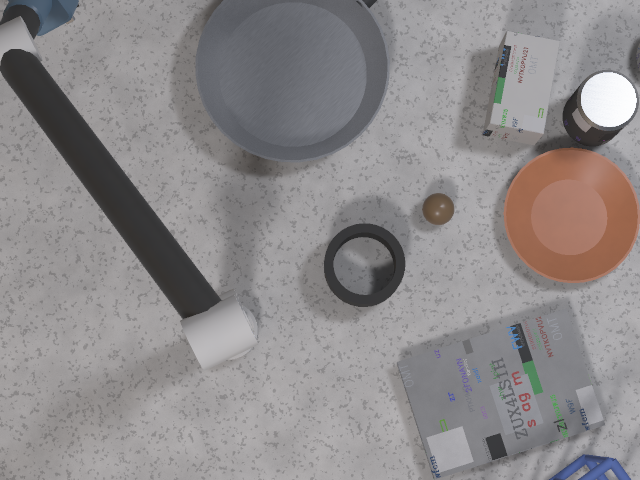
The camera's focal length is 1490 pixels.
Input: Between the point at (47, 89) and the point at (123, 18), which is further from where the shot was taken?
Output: The point at (123, 18).
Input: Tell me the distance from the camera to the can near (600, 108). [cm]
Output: About 176 centimetres.
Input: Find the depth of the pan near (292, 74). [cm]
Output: About 187 centimetres.
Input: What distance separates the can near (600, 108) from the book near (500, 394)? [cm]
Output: About 36 centimetres.
